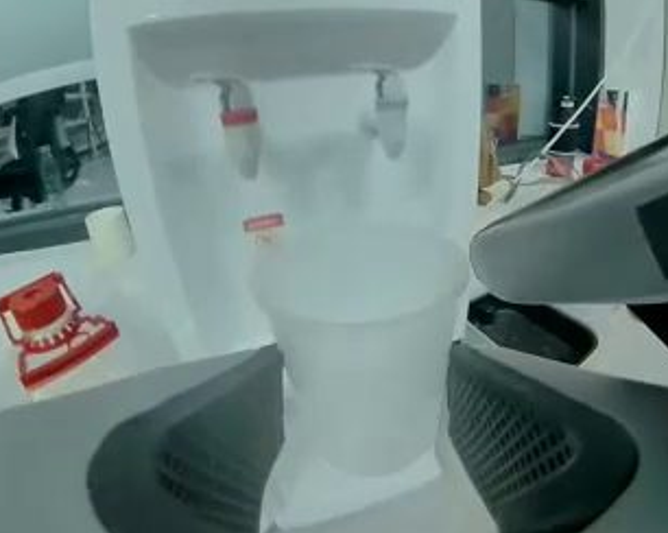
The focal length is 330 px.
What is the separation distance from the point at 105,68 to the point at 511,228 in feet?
0.810

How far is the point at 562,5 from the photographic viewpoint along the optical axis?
2.798 feet

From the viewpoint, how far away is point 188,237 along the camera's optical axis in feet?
0.828

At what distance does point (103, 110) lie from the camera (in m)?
0.182

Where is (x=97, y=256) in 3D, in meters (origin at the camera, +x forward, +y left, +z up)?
(0.638, 0.502, 0.001)

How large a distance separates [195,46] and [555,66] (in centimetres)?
147.9

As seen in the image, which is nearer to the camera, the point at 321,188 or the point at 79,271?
the point at 321,188

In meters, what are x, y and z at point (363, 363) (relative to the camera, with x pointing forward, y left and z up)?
(0.088, -0.008, -0.026)

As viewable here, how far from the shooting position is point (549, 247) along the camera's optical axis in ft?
0.258

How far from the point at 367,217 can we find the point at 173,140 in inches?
6.97

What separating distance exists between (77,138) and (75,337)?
2.467 feet

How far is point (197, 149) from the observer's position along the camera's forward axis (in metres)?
0.228

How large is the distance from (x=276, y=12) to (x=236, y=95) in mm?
63

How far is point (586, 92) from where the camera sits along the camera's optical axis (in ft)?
3.134

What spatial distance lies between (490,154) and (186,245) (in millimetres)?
709

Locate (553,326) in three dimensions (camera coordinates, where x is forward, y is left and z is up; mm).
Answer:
(619, -454, -145)

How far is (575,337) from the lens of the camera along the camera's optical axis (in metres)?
0.571

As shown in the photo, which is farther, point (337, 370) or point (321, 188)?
point (321, 188)

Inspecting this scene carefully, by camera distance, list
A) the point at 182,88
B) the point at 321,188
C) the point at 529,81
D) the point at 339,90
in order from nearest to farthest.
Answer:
1. the point at 182,88
2. the point at 339,90
3. the point at 321,188
4. the point at 529,81

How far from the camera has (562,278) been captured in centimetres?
7.9

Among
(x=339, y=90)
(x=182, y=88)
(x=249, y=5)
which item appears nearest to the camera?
(x=249, y=5)

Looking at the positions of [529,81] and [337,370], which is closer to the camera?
[337,370]

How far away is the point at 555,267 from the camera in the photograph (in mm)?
80
